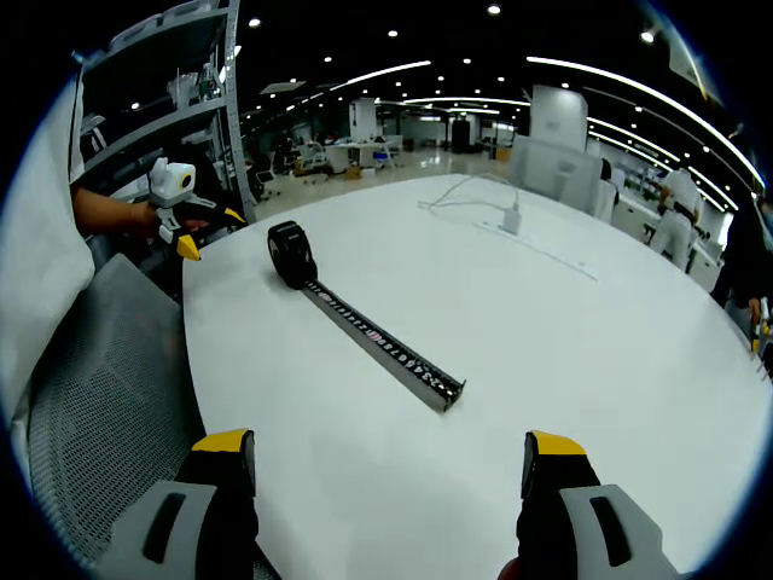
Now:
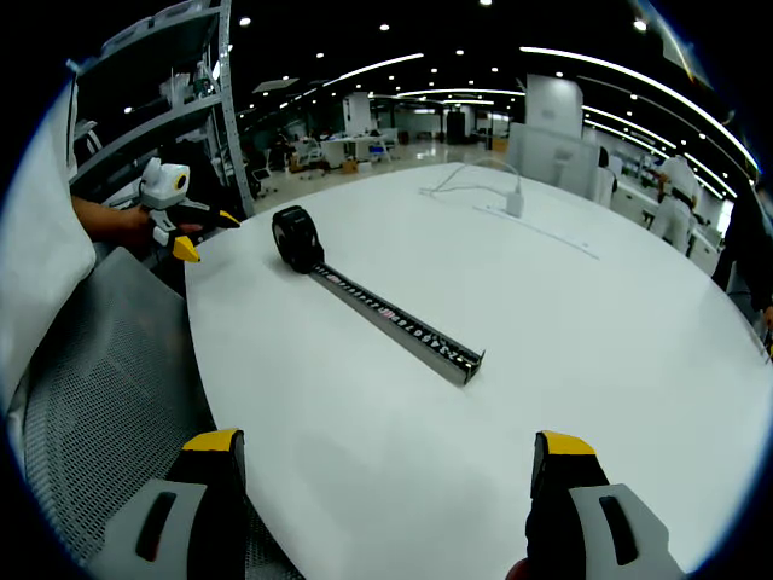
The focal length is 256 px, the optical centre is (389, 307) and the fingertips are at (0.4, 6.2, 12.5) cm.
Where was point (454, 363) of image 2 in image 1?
[435, 390]
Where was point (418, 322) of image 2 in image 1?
[403, 346]
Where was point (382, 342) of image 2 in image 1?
[367, 364]
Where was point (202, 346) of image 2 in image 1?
[195, 352]
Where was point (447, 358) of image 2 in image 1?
[429, 384]
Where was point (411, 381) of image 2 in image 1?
[393, 405]
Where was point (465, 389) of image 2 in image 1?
[446, 416]
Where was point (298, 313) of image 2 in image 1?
[289, 328]
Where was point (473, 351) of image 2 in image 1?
[455, 379]
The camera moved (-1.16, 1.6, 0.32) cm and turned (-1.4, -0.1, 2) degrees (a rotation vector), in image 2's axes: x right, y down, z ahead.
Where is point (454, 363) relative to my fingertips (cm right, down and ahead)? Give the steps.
Match in image 1: (435, 390)
Lens distortion: small
Corrected for the turn = (435, 390) rotated by (1.4, 0.1, -2) degrees = (438, 382)
Disparity in y = 382 - 363 = 19 px
Pixels from centre = 382 - 307 = 75 px
Depth = (focal length · move down - pixels from centre · move ahead) / disparity = (256 · 1.6 - 75 · 0.32) / 19 = (409.6 - 24) / 19 = 385.6 / 19 = 20.3 cm
Right of the camera ≈ 5.3 cm
Down from the camera ≈ 4.6 cm
From the fingertips = (right, down, depth) - fingertips = (5.3, 4.6, 20.3) - (0.4, 6.2, 12.5) = (4.9, -1.6, 7.8) cm
Between the fingers? no
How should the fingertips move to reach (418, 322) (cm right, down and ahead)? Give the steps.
Match in image 1: (403, 346)
Lens distortion: small
Corrected for the turn = (403, 346) rotated by (1.4, 0.1, -2) degrees = (405, 339)
Disparity in y = 339 - 322 = 17 px
Pixels from centre = 339 - 307 = 32 px
Depth = (focal length · move down - pixels from centre · move ahead) / disparity = (256 · 1.6 - 32 · 0.32) / 17 = (409.6 - 10.24) / 17 = 399.36 / 17 = 23.5 cm
Right of the camera = (x - centre x) · depth / focal length = (418 - 389) · 23.5 / 256 = 2.7 cm
Down from the camera = (y - centre y) · depth / focal length = (322 - 307) · 23.5 / 256 = 1.4 cm
From the fingertips = (right, down, depth) - fingertips = (2.7, 1.4, 23.5) - (0.4, 6.2, 12.5) = (2.3, -4.8, 11.0) cm
Between the fingers? no
